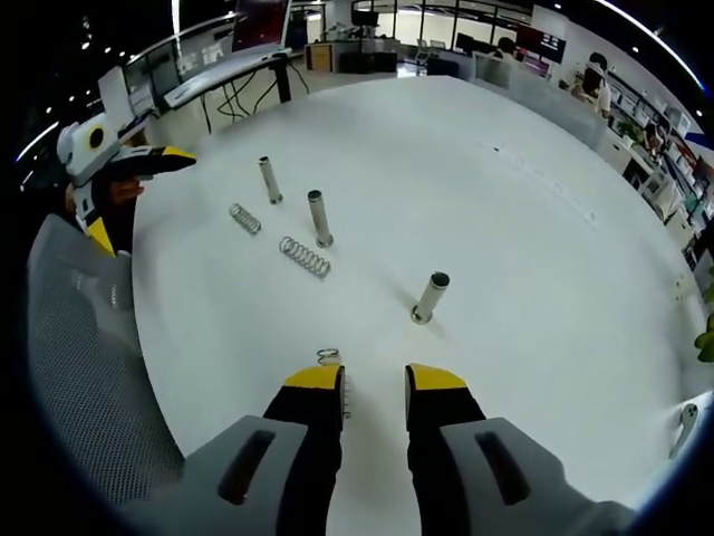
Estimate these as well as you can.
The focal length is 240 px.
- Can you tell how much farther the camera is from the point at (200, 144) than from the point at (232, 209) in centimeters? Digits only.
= 14.6
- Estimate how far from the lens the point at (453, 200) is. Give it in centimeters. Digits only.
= 25.5
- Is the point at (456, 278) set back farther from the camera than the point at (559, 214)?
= No.
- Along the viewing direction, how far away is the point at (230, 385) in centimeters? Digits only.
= 14.2
